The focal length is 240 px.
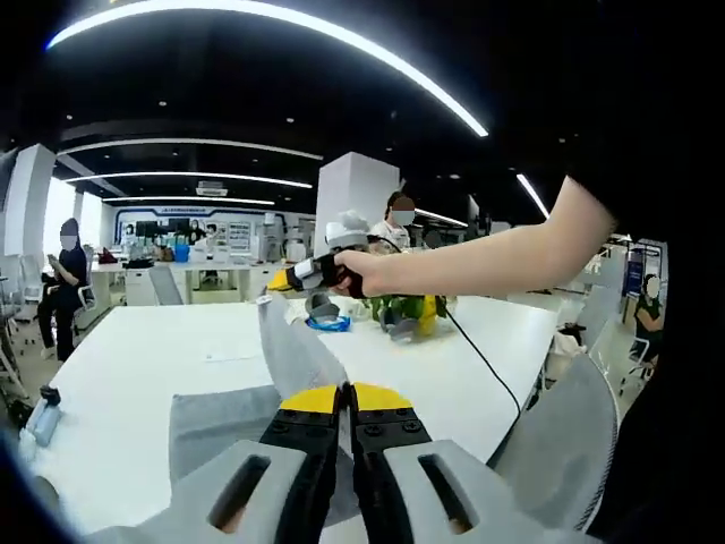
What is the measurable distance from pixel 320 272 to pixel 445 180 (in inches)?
185.91

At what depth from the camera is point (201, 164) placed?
150.59 inches

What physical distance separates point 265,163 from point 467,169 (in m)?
3.880

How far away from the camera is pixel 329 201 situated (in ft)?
13.063

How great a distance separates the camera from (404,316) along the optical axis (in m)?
0.878

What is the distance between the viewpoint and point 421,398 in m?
0.461

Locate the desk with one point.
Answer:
[136, 357]

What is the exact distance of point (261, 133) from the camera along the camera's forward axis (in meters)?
3.042

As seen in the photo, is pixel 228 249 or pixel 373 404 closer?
pixel 373 404

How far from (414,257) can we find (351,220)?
13.2cm

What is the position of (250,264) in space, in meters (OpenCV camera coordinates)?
(-1.316, -0.143, 2.885)

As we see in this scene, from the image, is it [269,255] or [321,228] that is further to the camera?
[321,228]

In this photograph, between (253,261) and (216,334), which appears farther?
(253,261)

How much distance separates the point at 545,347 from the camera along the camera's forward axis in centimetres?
68.2

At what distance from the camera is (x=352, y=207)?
140.57 inches

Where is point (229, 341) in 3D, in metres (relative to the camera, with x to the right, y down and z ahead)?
(-0.389, 0.207, 0.662)

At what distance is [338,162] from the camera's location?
3797 millimetres

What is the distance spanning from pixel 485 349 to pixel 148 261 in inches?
129.89
